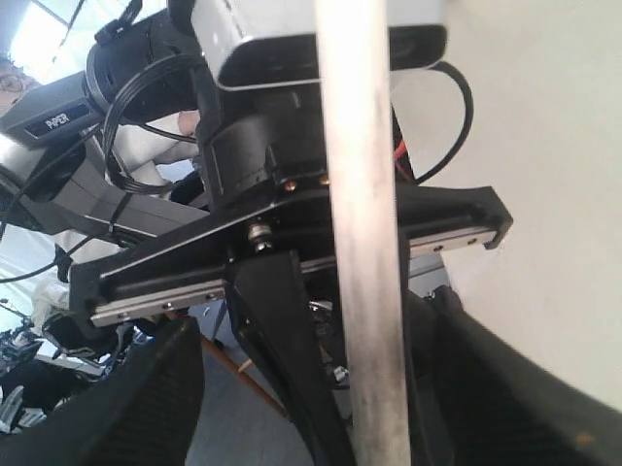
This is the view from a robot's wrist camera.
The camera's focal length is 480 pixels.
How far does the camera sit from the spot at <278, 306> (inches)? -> 5.4
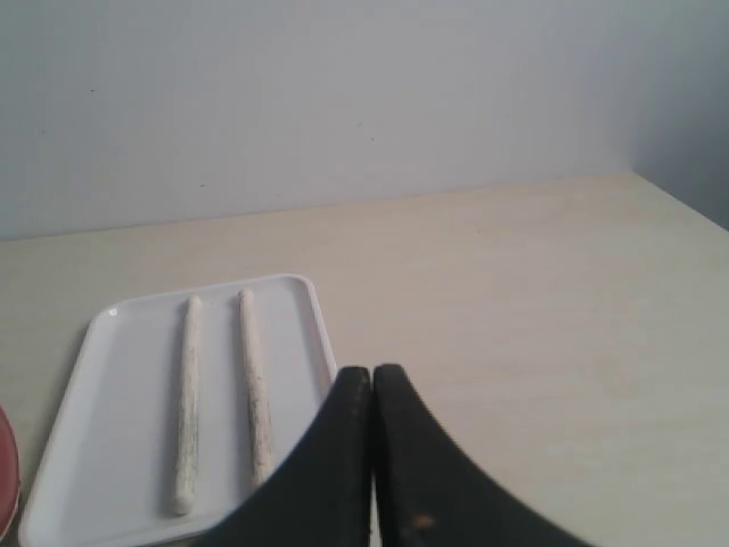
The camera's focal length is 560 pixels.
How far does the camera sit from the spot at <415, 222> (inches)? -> 25.3
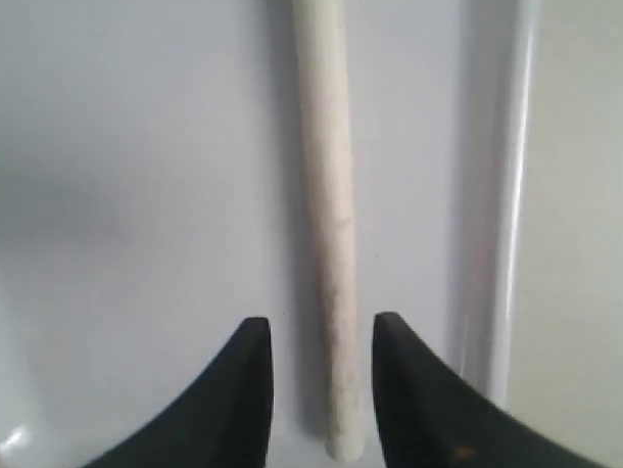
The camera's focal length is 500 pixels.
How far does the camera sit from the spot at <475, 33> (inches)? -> 6.1
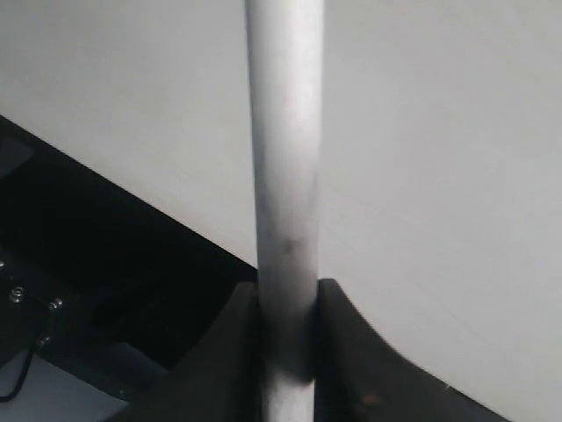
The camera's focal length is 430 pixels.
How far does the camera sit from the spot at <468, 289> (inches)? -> 9.8
